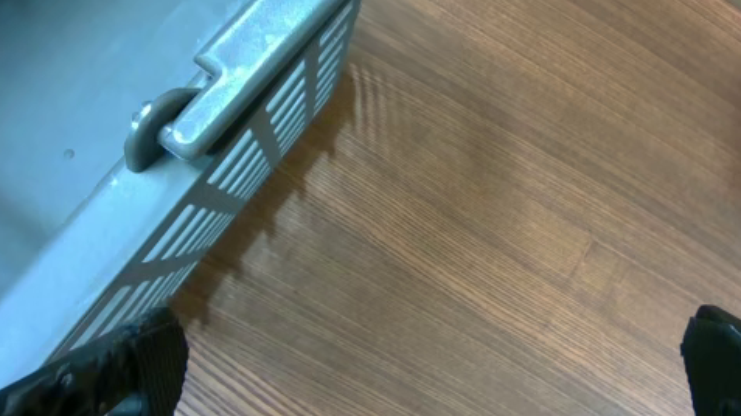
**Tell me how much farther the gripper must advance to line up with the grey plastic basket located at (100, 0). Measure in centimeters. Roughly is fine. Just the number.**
30

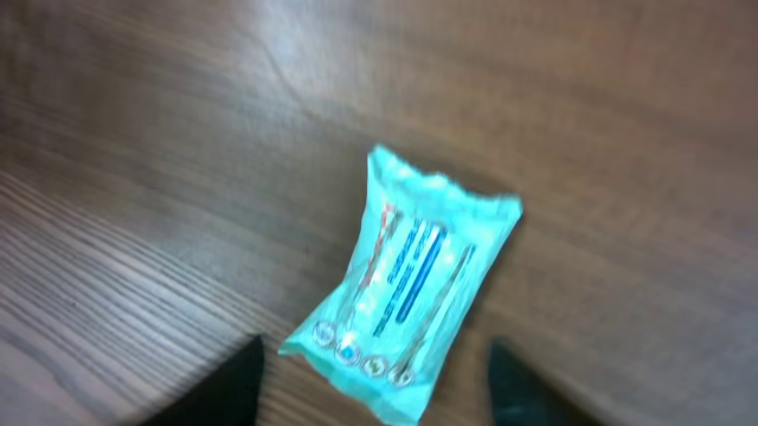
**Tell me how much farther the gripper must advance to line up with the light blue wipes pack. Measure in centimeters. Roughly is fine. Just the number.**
8

